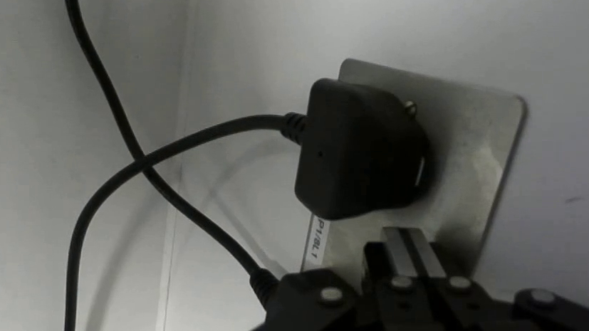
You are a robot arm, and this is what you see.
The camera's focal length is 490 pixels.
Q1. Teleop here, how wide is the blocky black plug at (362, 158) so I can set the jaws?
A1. 46 millimeters

